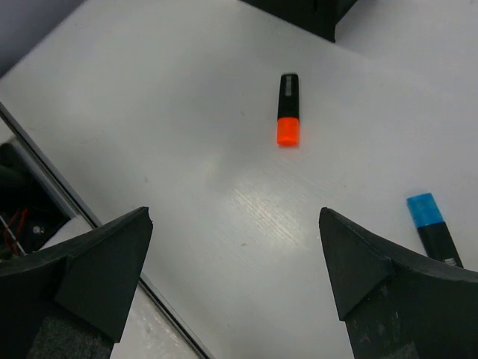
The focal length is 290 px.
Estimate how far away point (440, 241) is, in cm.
28.7
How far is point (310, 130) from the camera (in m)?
0.374
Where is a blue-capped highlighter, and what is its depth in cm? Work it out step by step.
Pixel: (435, 221)
Endpoints: (420, 239), (446, 228)
Size in pixels = √((446 − 420)² + (239 − 228)²) = 28 px
Real size ≈ 2.7 cm
Depth = focal length × real size / size in pixels = 290 × 2.7 / 28 = 28.0 cm
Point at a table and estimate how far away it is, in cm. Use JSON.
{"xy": [246, 172], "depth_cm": 37.2}
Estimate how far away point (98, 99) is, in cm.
47.0
